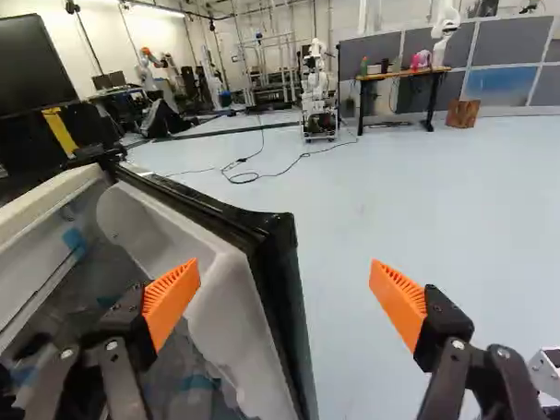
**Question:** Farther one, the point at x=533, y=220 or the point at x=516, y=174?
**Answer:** The point at x=516, y=174.

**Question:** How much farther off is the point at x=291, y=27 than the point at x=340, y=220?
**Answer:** 4.79 m.

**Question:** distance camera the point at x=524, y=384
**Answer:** 0.08 m.

